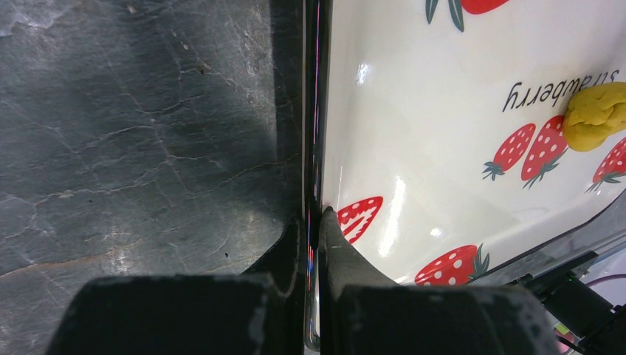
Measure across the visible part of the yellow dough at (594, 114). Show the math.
Actual size ~ 3.9 cm
Opposite edges: (594, 86), (594, 148)
Size in the image = 148 - 86 = 62 px
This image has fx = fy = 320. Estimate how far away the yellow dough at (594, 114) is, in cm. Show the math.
Depth = focal length * actual size / size in the image = 320 * 3.9 / 62 = 20.1 cm
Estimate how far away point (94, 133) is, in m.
0.093
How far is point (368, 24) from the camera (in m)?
0.112
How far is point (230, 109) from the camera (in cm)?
10.8
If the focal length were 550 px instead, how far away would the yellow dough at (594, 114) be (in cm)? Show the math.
Depth = focal length * actual size / size in the image = 550 * 3.9 / 62 = 34.6 cm
